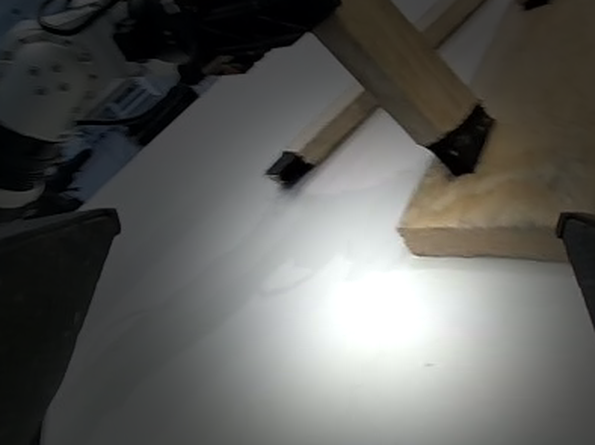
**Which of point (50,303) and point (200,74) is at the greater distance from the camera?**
point (200,74)

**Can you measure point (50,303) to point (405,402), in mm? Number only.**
137

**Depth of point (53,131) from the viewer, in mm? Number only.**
326

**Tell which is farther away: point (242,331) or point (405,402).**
point (242,331)

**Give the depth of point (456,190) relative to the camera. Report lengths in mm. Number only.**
204

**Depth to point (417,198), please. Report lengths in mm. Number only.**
221

